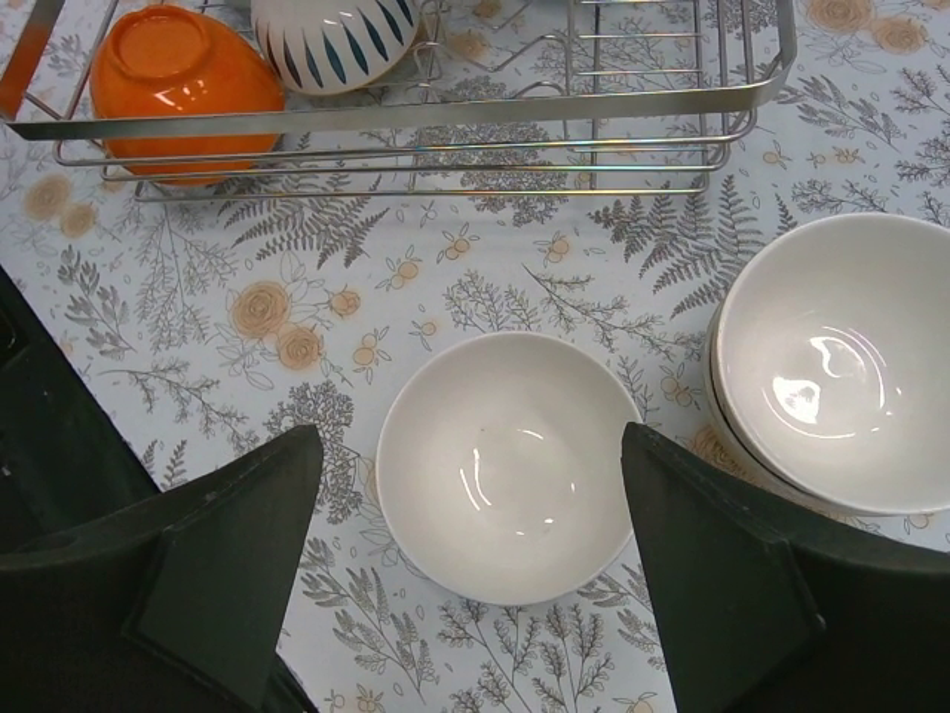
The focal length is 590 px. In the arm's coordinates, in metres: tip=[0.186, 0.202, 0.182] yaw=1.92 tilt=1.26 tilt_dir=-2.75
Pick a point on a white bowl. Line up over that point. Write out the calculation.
White bowl: pixel (499, 479)
Going straight down, the gripper lands at: (524, 519)
Offset right in the picture: about -0.012 m
Offset up in the picture: about 0.022 m
Picture right, in the arm's axes = (cos(yaw), sin(yaw)) = (cos(1.92), sin(1.92)) = (-0.342, 0.940)
Picture up, in the arm's axes = (-sin(yaw), cos(yaw)) = (-0.940, -0.342)
Move = offset right * picture right + offset up * picture up = -0.012 * (-0.342, 0.940) + 0.022 * (-0.940, -0.342) = (-0.017, -0.019) m
New position = tip + move = (0.186, 0.202) + (-0.017, -0.019) = (0.169, 0.183) m
Distance to move = sqrt((-0.017)^2 + (-0.019)^2) = 0.025 m
Lined up to begin with (within 0.02 m)? 0.025 >= 0.02, so no
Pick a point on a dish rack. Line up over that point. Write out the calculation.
Dish rack: pixel (628, 100)
Going straight down, the gripper lands at: (524, 519)
Offset right in the picture: about 0.059 m
Offset up in the picture: about 0.157 m
Picture right, in the arm's axes = (cos(yaw), sin(yaw)) = (cos(1.92), sin(1.92)) = (-0.342, 0.940)
Picture up, in the arm's axes = (-sin(yaw), cos(yaw)) = (-0.940, -0.342)
Move = offset right * picture right + offset up * picture up = 0.059 * (-0.342, 0.940) + 0.157 * (-0.940, -0.342) = (-0.168, 0.002) m
New position = tip + move = (0.186, 0.202) + (-0.168, 0.002) = (0.018, 0.204) m
Distance to move = sqrt((-0.168)^2 + 0.002^2) = 0.168 m
Lined up to begin with (within 0.02 m)? 0.168 >= 0.02, so no
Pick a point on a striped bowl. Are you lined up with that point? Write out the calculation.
Striped bowl: pixel (328, 48)
Going straight down, the gripper lands at: (524, 519)
Offset right in the picture: about -0.105 m
Offset up in the picture: about 0.276 m
Picture right, in the arm's axes = (cos(yaw), sin(yaw)) = (cos(1.92), sin(1.92)) = (-0.342, 0.940)
Picture up, in the arm's axes = (-sin(yaw), cos(yaw)) = (-0.940, -0.342)
Move = offset right * picture right + offset up * picture up = -0.105 * (-0.342, 0.940) + 0.276 * (-0.940, -0.342) = (-0.224, -0.193) m
New position = tip + move = (0.186, 0.202) + (-0.224, -0.193) = (-0.038, 0.009) m
Distance to move = sqrt((-0.224)^2 + (-0.193)^2) = 0.296 m
Lined up (within 0.02 m)? 0.296 >= 0.02, so no
